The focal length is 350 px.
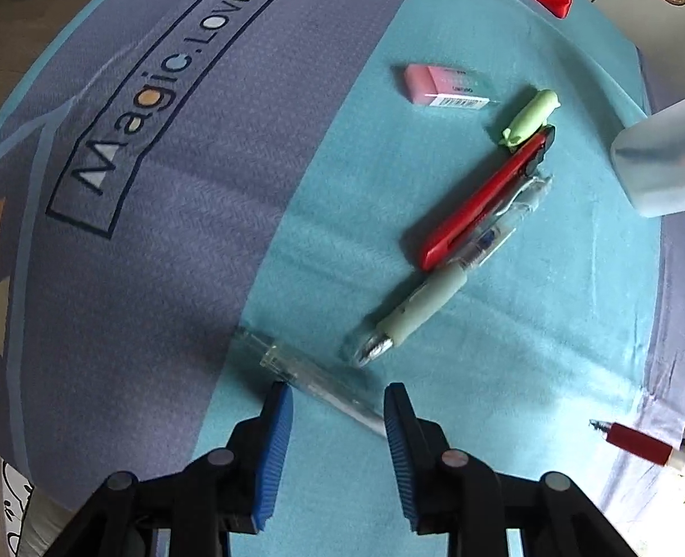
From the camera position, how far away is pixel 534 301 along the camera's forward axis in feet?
0.485

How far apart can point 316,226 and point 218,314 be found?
0.049 meters

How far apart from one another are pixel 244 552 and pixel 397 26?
10.67 inches

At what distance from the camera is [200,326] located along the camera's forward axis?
0.118 metres

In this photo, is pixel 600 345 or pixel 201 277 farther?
pixel 600 345

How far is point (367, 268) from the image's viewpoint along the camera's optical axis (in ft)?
0.433

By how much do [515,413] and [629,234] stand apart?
15.3 centimetres

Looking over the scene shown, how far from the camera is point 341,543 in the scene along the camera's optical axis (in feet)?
0.388

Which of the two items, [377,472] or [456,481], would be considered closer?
[456,481]

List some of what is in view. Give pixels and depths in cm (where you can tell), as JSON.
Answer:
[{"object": "clear pen", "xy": [311, 375]}, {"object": "tabletop", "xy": [538, 344], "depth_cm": 14.6}]

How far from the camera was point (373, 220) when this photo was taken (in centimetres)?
13.5

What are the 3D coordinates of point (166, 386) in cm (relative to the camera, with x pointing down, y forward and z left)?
(3.9, 11.2, 6.6)

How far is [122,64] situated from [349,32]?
114mm

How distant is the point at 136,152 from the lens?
0.382ft

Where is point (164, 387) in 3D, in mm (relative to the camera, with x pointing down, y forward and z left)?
(40, 112, 67)

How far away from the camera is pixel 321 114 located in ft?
0.446

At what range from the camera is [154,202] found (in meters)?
0.117

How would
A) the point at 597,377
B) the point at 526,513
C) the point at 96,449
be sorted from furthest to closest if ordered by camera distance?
the point at 597,377 → the point at 96,449 → the point at 526,513
